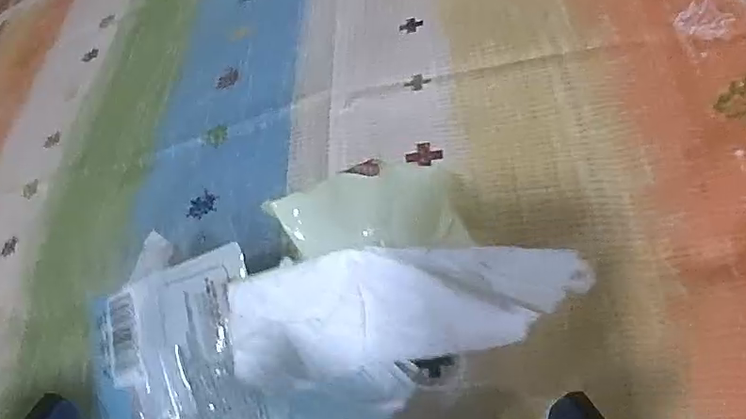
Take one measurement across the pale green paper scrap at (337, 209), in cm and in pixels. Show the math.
Real span ≈ 8.1 cm
Edge pixels: (271, 215), (453, 201)
Span in pixels = √((453 - 271)² + (215 - 201)²) = 183 px
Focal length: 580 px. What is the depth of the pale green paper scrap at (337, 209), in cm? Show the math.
Depth = focal length × real span / span in pixels = 580 × 8.1 / 183 = 25.7 cm
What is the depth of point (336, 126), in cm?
35.3
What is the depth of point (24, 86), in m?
0.601
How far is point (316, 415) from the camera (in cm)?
23.5
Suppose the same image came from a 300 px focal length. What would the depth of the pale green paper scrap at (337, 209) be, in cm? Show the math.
Depth = focal length × real span / span in pixels = 300 × 8.1 / 183 = 13.3 cm
